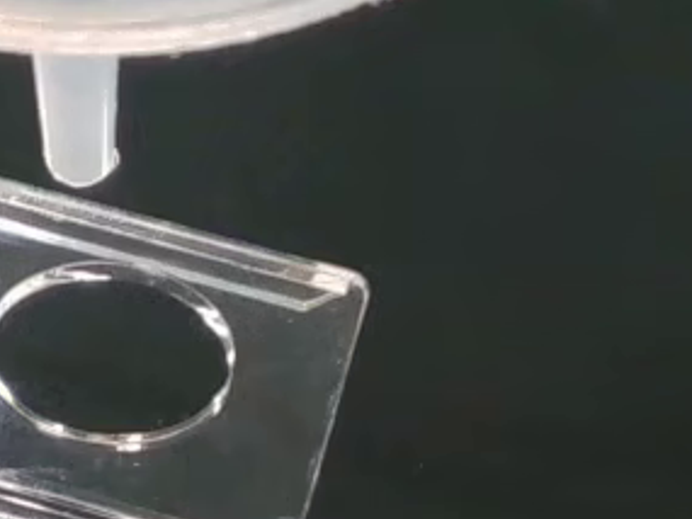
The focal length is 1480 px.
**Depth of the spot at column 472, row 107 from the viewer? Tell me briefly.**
66.7 cm from the camera.

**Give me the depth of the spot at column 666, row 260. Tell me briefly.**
About 60.7 cm from the camera.

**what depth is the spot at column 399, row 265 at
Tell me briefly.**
I'd estimate 57.9 cm.

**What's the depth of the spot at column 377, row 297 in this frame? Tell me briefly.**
About 56.3 cm from the camera.

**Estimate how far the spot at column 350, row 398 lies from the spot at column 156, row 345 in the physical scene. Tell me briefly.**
roughly 7.2 cm

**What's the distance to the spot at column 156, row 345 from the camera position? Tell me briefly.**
Roughly 52.5 cm.

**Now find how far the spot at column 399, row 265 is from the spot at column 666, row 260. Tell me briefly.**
Looks like 10.9 cm.

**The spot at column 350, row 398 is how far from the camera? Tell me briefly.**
I'd estimate 52.0 cm.

